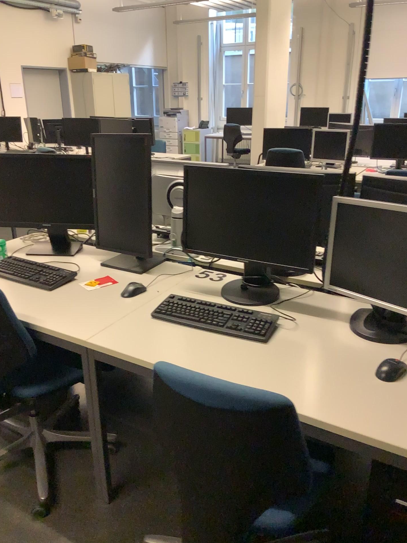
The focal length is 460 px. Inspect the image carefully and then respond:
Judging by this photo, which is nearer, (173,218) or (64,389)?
(64,389)

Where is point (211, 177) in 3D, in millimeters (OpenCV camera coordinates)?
(32, -367, 1776)

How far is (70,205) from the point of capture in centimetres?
233

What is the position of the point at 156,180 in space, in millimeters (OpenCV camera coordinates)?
(-252, -488, 2419)

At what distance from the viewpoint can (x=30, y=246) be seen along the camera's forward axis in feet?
8.10

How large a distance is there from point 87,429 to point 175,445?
0.93 meters

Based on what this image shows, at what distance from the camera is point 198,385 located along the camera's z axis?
100cm

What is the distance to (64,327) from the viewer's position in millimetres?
1659

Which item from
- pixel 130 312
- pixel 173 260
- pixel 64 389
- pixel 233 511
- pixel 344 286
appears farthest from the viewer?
pixel 173 260

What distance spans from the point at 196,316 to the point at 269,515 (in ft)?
2.31

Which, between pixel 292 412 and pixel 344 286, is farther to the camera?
pixel 344 286

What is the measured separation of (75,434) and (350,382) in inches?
52.5

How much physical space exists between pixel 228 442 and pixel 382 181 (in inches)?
52.0

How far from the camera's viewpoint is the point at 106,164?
2.13 m

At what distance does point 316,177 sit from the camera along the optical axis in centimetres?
161

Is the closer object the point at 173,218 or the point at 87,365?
the point at 87,365

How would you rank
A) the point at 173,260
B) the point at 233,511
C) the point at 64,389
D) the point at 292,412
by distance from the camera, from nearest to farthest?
the point at 292,412 → the point at 233,511 → the point at 64,389 → the point at 173,260

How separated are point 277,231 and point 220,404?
0.88 m

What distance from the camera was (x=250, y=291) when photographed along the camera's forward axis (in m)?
1.89

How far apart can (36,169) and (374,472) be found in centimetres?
198

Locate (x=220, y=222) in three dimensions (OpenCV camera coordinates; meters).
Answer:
(0.07, -0.19, 1.81)

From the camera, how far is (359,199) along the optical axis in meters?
1.54

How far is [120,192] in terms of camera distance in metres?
2.14
